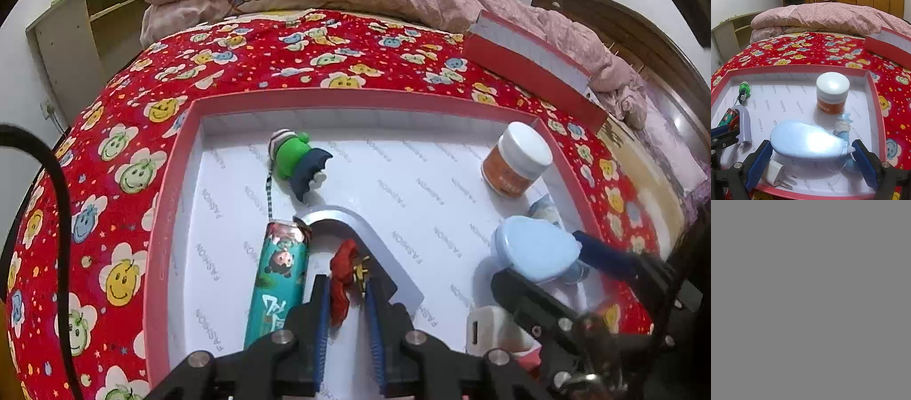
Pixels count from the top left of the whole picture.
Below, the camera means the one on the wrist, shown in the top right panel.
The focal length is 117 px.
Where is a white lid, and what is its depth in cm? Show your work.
Pixel: (832, 96)
Endpoints: (816, 85), (849, 85)
Size in the image = 849 - 816 = 33 px
Actual size ≈ 3.9 cm
Depth = focal length · actual size / size in the image = 117 · 3.9 / 33 = 13.8 cm
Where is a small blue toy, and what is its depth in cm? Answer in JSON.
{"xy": [844, 128], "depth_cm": 12.7}
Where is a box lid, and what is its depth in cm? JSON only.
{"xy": [903, 52], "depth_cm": 22.7}
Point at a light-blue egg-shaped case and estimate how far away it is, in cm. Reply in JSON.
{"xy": [805, 139], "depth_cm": 10.7}
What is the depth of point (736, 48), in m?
0.993
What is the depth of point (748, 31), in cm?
107.6
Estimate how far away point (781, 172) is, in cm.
10.5
